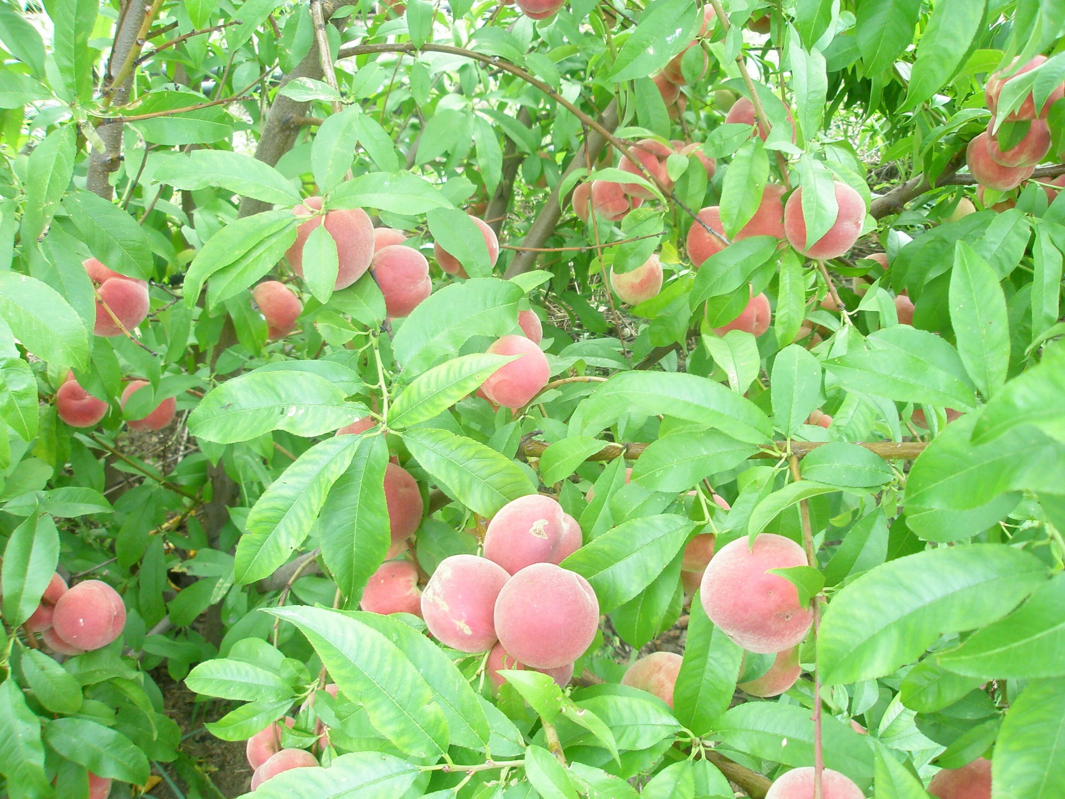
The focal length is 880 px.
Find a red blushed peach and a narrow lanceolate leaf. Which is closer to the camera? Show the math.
Red blushed peach: at (756, 593), depth ≈ 53.6 cm
Narrow lanceolate leaf: at (920, 605), depth ≈ 42.3 cm
Comparison: 42.3 < 53.6
Answer: narrow lanceolate leaf
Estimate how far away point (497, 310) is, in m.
0.700
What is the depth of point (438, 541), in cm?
74.3
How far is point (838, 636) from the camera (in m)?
0.431
